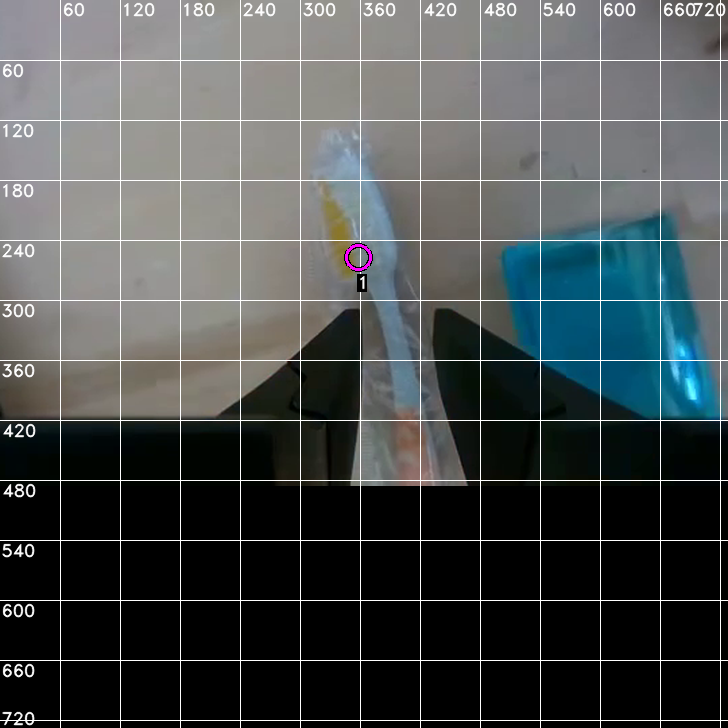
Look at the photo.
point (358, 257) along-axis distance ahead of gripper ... 0.7 centimetres
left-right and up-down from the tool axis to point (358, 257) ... Left by 0.9 centimetres, then up by 1.5 centimetres
